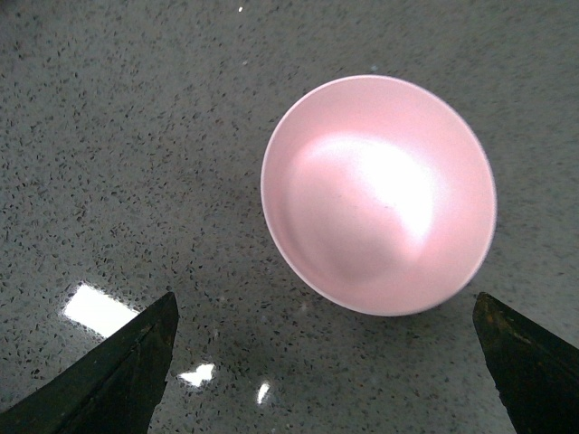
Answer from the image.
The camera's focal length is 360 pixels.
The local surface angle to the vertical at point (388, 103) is 18°.
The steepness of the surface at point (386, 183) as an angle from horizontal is 4°.
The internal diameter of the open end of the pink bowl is 11.4 cm.
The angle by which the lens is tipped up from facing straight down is 15°.
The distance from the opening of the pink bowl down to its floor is 4.4 cm.
